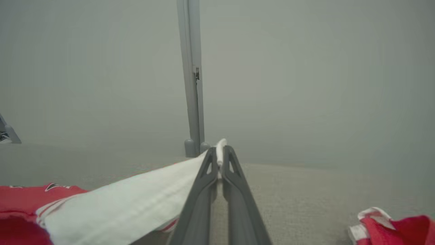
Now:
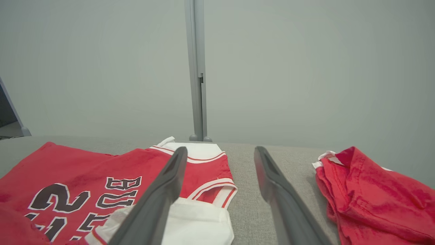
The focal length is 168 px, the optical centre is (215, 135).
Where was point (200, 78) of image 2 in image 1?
[196, 73]
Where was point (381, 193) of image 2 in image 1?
out of view
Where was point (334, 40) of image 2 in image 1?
[369, 26]
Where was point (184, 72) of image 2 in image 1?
[176, 65]
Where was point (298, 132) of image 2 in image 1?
[313, 140]
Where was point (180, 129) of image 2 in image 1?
[176, 132]
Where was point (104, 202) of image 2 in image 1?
out of view
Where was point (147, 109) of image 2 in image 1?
[135, 107]
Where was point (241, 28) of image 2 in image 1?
[247, 8]
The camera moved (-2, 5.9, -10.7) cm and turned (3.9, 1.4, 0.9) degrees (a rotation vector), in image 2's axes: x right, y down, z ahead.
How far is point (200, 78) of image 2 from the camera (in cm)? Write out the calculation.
Match in image 1: (196, 73)
Lens distortion: small
Without the rotation = (196, 73) rotated by (-3.9, -1.4, -0.9) degrees = (191, 86)
Shift in x = 191 - 200 = -9 px, too small to triangulate
Depth by eye ~ 65.7 cm
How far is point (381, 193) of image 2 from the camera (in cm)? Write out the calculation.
Match in image 1: out of view, so can't triangulate
Depth by eye ~ 20.5 cm
